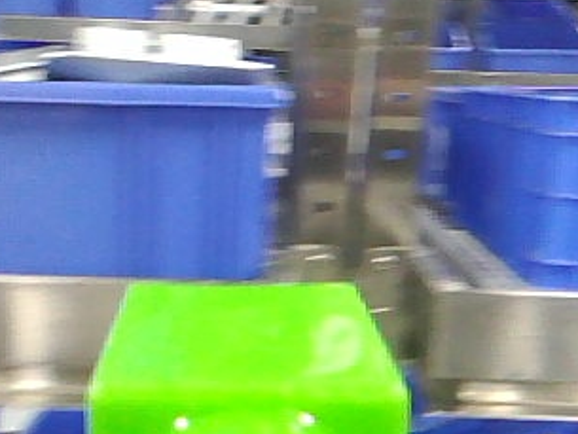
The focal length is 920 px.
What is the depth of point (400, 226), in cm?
77.5
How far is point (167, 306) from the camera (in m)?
0.115
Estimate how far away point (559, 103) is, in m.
0.756
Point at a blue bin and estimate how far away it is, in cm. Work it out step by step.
Position in the image: (31, 177)
Edge pixels: (51, 273), (55, 81)
Size in pixels = sqrt((55 - 51)**2 + (273 - 81)**2) = 192 px
Physical size ~ 14.8 cm
Distance = focal length * physical size / size in pixels = 920 * 14.8 / 192 = 70.9 cm
